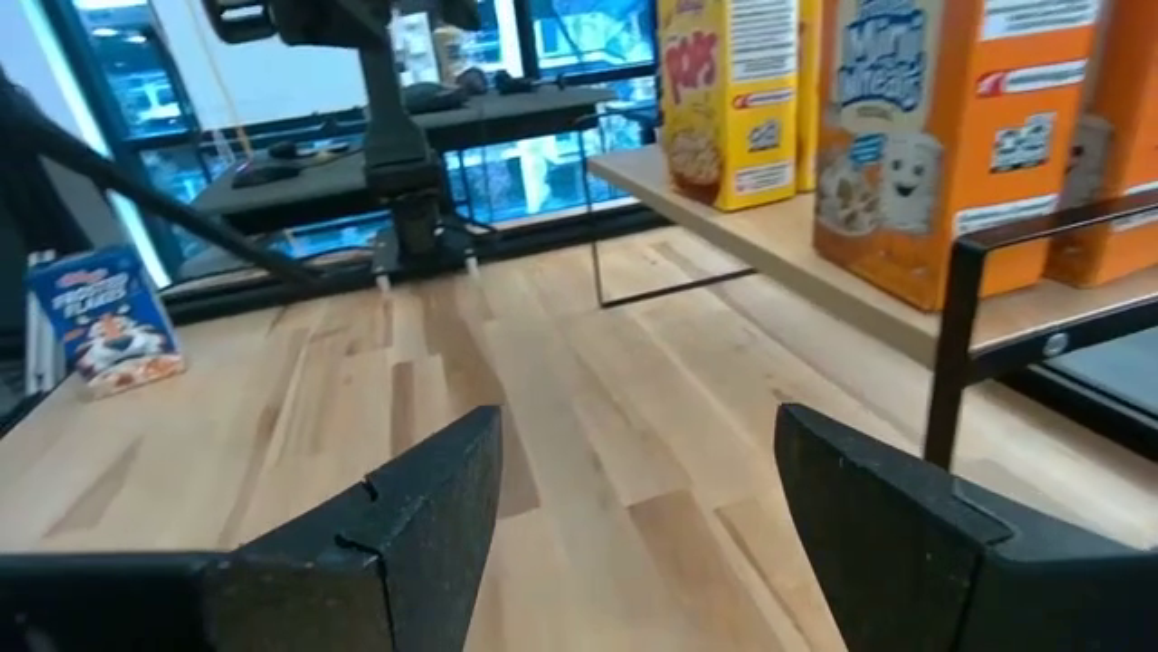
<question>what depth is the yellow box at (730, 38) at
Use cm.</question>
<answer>27.7</answer>
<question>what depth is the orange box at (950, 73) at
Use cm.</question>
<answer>16.3</answer>
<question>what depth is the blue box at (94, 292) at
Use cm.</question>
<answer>50.2</answer>
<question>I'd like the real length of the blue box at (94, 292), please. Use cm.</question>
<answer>12.3</answer>
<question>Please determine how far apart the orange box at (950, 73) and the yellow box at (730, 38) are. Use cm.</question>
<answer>13.6</answer>
